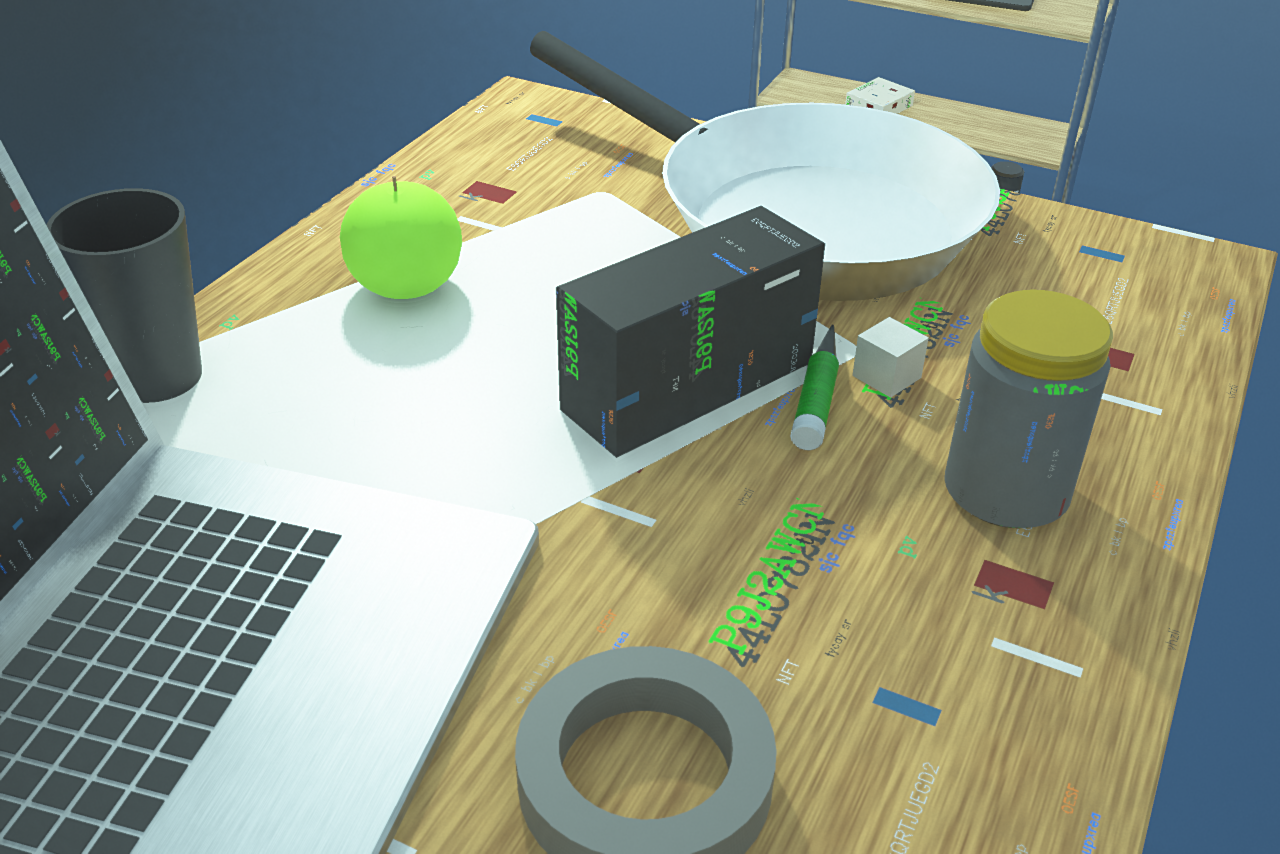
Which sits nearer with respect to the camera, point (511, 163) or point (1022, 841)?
point (1022, 841)

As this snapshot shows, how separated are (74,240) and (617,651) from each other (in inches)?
16.29

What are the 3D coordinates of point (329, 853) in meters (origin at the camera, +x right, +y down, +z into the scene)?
(-0.128, 0.176, 0.539)

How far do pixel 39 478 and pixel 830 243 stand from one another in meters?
0.55

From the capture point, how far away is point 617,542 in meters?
0.70

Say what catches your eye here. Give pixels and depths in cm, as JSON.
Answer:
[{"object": "box", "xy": [686, 327], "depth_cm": 73.6}, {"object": "cube", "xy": [890, 356], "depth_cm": 79.2}]

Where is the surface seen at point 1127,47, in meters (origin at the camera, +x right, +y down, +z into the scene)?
(1.070, -0.833, 2.865)

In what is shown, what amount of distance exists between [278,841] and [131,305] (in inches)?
13.46

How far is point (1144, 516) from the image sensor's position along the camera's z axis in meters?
0.72

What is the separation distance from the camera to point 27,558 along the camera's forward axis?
0.65 meters

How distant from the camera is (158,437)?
74.1 centimetres

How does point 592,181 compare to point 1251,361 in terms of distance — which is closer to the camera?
point 1251,361

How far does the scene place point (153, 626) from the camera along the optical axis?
0.63 meters

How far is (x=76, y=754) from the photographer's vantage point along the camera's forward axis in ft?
1.89

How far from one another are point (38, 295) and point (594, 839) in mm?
392

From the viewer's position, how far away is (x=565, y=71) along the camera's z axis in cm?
104.6

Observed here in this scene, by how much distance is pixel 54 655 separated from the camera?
2.035ft

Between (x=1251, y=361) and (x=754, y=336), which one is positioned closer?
(x=754, y=336)
